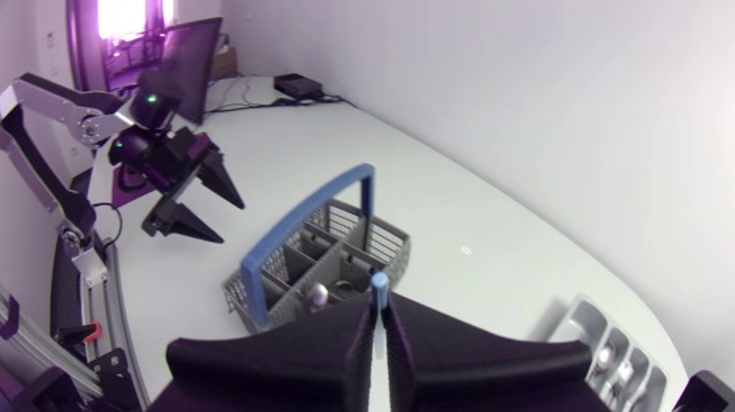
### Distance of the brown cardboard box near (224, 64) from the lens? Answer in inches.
72.8

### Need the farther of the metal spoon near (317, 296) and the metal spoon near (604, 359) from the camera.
metal spoon near (604, 359)

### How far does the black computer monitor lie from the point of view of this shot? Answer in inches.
31.6

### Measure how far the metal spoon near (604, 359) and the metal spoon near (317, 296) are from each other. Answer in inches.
19.3

